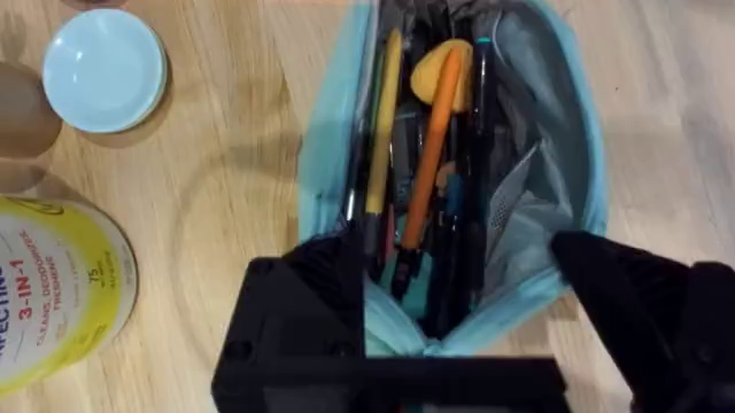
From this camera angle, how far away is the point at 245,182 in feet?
0.892

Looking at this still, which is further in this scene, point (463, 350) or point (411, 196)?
point (411, 196)

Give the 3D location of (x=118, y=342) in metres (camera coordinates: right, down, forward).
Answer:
(-0.162, 0.087, 0.276)

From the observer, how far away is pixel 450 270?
216 millimetres

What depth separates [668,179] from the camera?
25.6cm

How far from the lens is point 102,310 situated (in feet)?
0.793

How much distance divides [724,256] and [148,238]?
36.1cm

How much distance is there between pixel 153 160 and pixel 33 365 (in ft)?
0.434

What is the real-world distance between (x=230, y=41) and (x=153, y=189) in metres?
0.110

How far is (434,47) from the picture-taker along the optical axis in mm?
243

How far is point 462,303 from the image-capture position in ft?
0.674

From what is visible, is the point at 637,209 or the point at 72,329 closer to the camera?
the point at 72,329

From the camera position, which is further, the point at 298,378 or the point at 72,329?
the point at 72,329

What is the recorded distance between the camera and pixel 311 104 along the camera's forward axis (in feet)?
0.885

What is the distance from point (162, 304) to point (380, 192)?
0.165m

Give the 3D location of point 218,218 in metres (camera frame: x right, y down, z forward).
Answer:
(-0.095, 0.005, 0.273)

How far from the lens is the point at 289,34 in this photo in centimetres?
27.1
